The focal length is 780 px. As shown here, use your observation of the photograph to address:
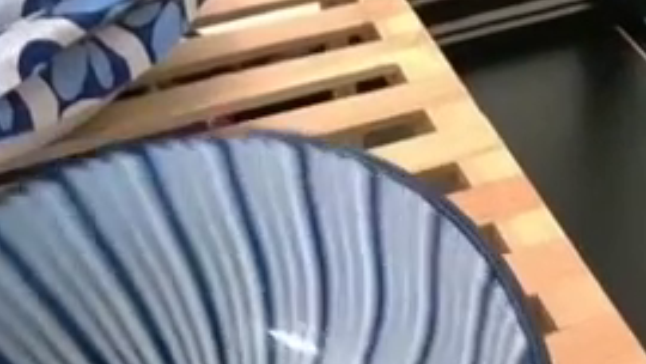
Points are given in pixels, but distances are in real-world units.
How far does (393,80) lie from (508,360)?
0.17 m

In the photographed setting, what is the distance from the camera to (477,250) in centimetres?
12.7

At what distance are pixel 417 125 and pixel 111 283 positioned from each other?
123mm

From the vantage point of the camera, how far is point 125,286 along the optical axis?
0.519 feet

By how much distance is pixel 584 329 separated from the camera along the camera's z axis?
0.18m

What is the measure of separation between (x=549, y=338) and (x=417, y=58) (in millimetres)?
123

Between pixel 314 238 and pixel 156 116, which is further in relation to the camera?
pixel 156 116

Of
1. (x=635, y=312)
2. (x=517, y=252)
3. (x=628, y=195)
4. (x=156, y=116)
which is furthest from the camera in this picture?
(x=628, y=195)

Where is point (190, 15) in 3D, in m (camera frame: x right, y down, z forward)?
(-0.036, -0.046, 0.235)

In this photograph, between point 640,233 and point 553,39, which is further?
point 553,39

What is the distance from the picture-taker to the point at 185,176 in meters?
0.16

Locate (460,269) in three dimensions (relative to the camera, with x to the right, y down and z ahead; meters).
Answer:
(0.023, 0.015, 0.130)

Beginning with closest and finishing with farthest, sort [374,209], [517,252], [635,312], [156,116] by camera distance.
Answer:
[374,209], [517,252], [156,116], [635,312]

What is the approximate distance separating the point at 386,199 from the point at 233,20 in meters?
0.17

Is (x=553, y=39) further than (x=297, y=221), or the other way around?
(x=553, y=39)

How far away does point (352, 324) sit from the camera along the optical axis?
0.479 ft

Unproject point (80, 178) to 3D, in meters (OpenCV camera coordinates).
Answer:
(-0.046, 0.000, 0.160)

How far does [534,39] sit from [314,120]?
1.160 feet

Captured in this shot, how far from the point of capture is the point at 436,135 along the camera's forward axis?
0.24m

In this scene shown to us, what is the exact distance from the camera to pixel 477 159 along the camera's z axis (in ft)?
0.74

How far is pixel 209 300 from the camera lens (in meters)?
0.16

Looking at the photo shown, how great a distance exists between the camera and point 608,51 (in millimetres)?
531
